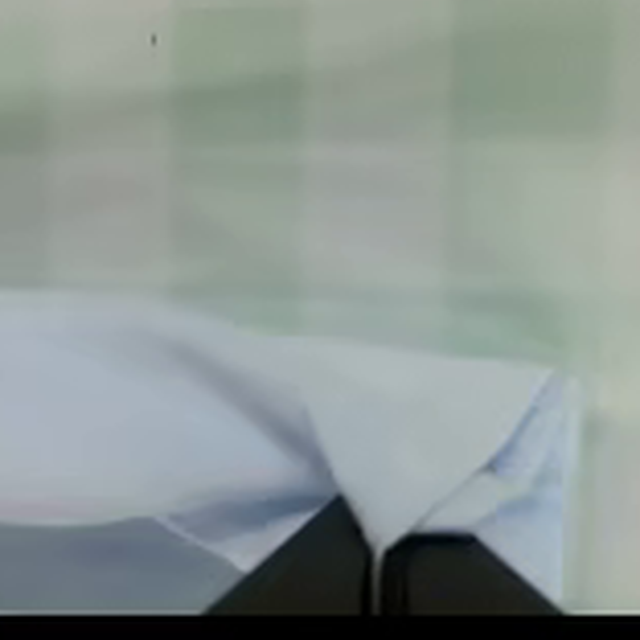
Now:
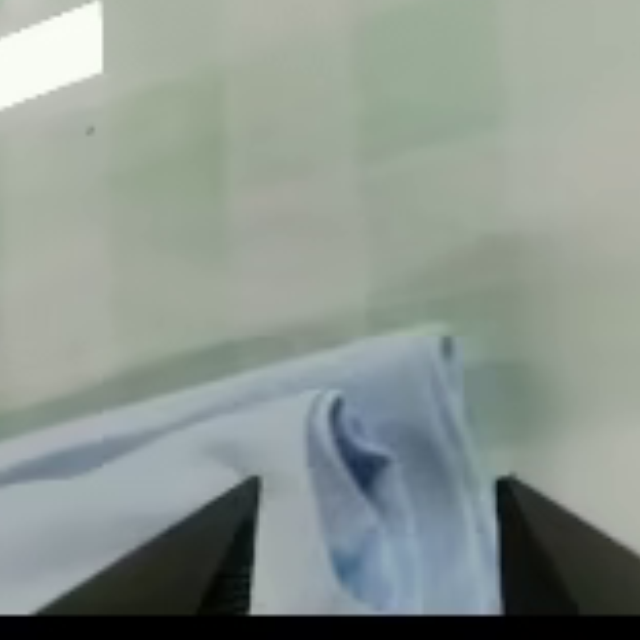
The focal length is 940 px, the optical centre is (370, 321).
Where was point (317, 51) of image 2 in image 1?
[391, 7]
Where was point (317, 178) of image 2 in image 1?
[373, 144]
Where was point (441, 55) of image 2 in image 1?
[522, 43]
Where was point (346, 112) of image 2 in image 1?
[413, 81]
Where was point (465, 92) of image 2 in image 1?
[541, 88]
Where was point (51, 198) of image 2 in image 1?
[82, 102]
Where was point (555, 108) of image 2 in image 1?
[631, 127]
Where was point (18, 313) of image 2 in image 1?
[41, 217]
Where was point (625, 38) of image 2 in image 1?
out of view
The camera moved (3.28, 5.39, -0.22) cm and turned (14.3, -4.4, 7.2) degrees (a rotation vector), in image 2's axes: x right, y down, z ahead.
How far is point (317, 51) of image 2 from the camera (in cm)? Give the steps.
Match in image 1: (391, 7)
Lens distortion: small
Without the rotation = (391, 7) rotated by (-14.3, 4.4, -7.2) degrees = (437, 247)
Parallax in y = 247 - 51 = 196 px
Pixels from centre = 247 - 321 = -74 px
Depth = (focal length · move down - pixels from centre · move ahead) / parallax = (940 · 5.39 - (-74) · (-0.22)) / 196 = (5066.6 - 16.28) / 196 = 5050.32 / 196 = 25.8 cm
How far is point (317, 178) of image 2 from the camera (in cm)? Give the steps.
Match in image 1: (373, 144)
Lens distortion: small
Without the rotation = (373, 144) rotated by (-14.3, 4.4, -7.2) degrees = (438, 377)
Parallax in y = 377 - 178 = 199 px
Pixels from centre = 377 - 321 = 56 px
Depth = (focal length · move down - pixels from centre · move ahead) / parallax = (940 · 5.39 - 56 · (-0.22)) / 199 = (5066.6 - (-12.32)) / 199 = 5078.92 / 199 = 25.5 cm
